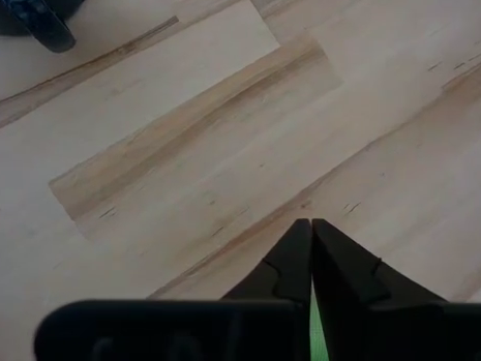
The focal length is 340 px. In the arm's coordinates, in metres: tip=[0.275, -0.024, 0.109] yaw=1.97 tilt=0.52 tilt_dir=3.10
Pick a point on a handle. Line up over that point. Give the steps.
Handle: pixel (52, 35)
Spot straight below the gripper: (253, 227)
Offset right in the picture: about -0.111 m
Offset up in the picture: about 0.095 m
Picture right, in the arm's axes = (cos(yaw), sin(yaw)) = (cos(1.97), sin(1.97)) = (-0.389, 0.921)
Picture up, in the arm's axes = (-sin(yaw), cos(yaw)) = (-0.921, -0.389)
Move = offset right * picture right + offset up * picture up = -0.111 * (-0.389, 0.921) + 0.095 * (-0.921, -0.389) = (-0.044, -0.139) m
New position = tip + move = (0.275, -0.024) + (-0.044, -0.139) = (0.231, -0.163) m
Distance to move = sqrt((-0.044)^2 + (-0.139)^2) = 0.146 m
Lined up before moving (within 0.02 m)? 0.146 >= 0.02, so no
